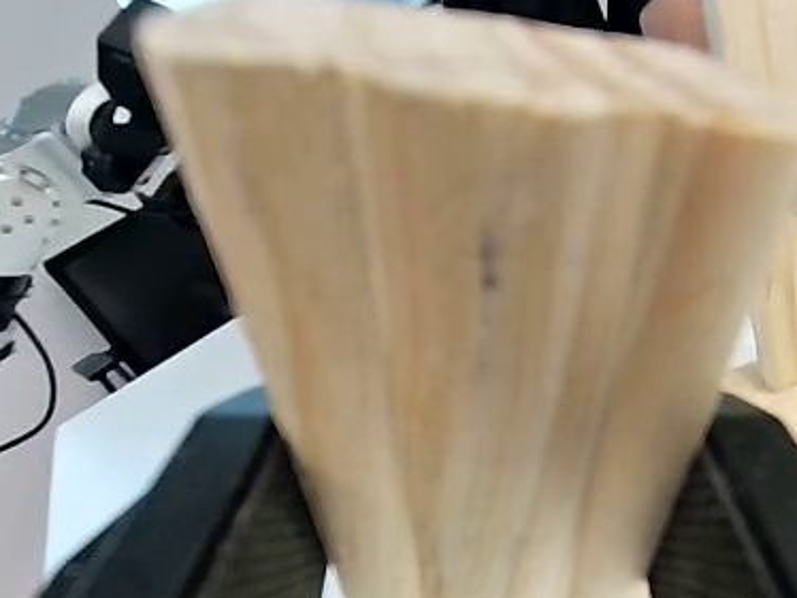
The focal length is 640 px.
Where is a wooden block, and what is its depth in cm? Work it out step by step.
Position in the image: (442, 350)
Endpoints: (293, 446), (763, 268)
Size in the image = √((763 - 293)² + (446 - 268)²) = 503 px
Real size ≈ 4.9 cm
Distance = focal length × real size / size in the image = 640 × 4.9 / 503 = 6.2 cm
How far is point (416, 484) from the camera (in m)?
0.068
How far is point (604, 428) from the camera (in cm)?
6.4
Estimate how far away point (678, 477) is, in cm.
7.0
